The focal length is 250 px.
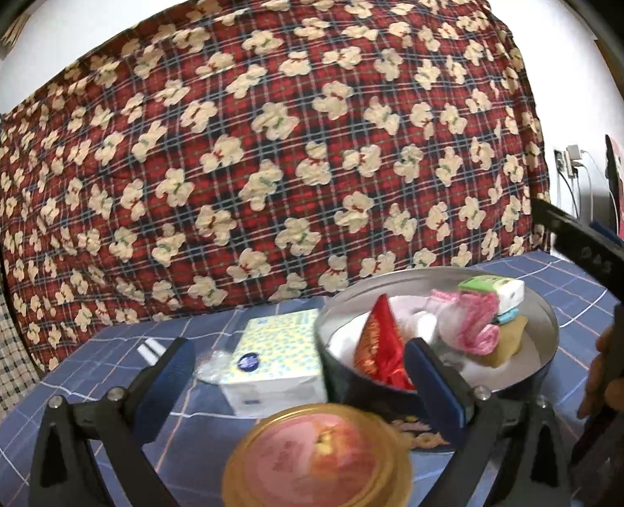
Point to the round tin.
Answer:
(544, 357)

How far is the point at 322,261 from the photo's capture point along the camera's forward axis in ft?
1.514

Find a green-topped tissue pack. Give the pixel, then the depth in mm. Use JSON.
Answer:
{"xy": [499, 287], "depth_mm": 198}

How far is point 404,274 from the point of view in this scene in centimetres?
35.9

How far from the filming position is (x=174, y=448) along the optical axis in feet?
0.504

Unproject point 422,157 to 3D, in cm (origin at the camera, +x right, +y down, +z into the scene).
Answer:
(22.0, -19.2, 44.0)

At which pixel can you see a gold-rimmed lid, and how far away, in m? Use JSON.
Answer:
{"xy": [318, 468], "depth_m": 0.100}

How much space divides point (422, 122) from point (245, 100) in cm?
33.7

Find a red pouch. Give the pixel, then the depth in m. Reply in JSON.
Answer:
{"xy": [378, 349], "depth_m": 0.195}

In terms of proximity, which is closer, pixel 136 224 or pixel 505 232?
pixel 136 224

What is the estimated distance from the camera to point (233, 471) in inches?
3.96

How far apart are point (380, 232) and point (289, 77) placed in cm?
33.8

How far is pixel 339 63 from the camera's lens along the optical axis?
0.366m

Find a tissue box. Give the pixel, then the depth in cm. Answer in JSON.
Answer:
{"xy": [277, 361], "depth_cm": 21.0}

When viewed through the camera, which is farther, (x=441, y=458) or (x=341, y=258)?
(x=341, y=258)

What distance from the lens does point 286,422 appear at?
139mm

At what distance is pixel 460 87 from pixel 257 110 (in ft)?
1.512

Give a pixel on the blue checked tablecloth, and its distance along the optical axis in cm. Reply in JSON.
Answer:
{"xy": [113, 369], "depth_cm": 27.7}

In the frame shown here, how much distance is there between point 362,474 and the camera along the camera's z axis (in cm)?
9.2

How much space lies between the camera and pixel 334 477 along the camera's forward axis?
9.3 centimetres

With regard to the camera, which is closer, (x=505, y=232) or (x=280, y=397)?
(x=280, y=397)

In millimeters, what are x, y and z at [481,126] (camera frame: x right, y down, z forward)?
(393, -297, 427)

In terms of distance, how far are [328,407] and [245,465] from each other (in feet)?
0.225
